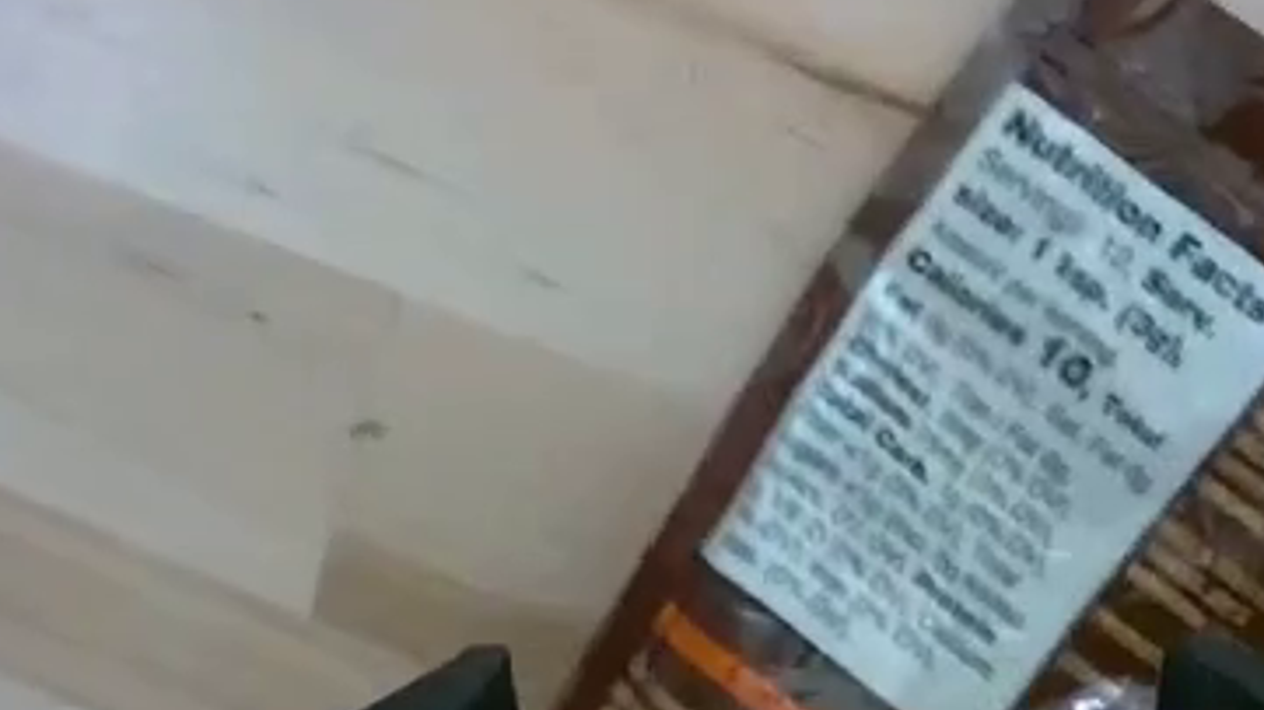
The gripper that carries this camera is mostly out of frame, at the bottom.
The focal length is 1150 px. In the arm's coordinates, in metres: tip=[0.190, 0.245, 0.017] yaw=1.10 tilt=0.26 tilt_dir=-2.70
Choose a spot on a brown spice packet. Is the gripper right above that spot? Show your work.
Brown spice packet: pixel (1045, 449)
Going straight down, the gripper lands at: (874, 670)
Offset right in the image: about 0.016 m
Offset up in the image: about 0.022 m
Image right, in the arm's axes = (cos(yaw), sin(yaw)) = (cos(1.10), sin(1.10)) = (0.454, 0.891)
Image up, in the arm's axes = (-sin(yaw), cos(yaw)) = (-0.891, 0.454)
Move = offset right * image right + offset up * image up = 0.016 * (0.454, 0.891) + 0.022 * (-0.891, 0.454) = (-0.012, 0.024) m
Goal = tip + move = (0.190, 0.245) + (-0.012, 0.024) = (0.178, 0.269) m
Distance to move = sqrt((-0.012)^2 + 0.024^2) = 0.027 m
Lined up (within 0.02 m)? 0.027 >= 0.02, so no
